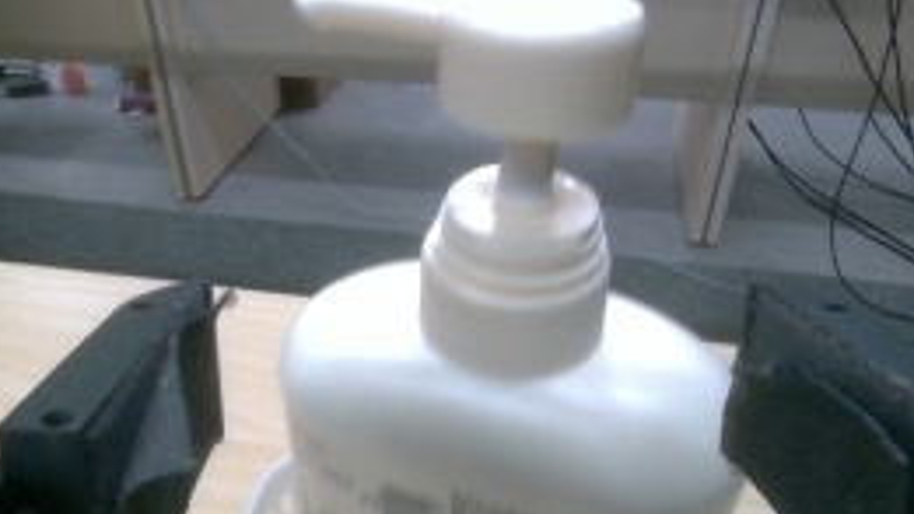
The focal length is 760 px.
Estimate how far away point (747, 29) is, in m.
1.36
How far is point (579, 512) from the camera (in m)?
0.14
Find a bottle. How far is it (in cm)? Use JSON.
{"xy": [506, 400], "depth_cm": 14.0}
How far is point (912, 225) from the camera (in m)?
1.67
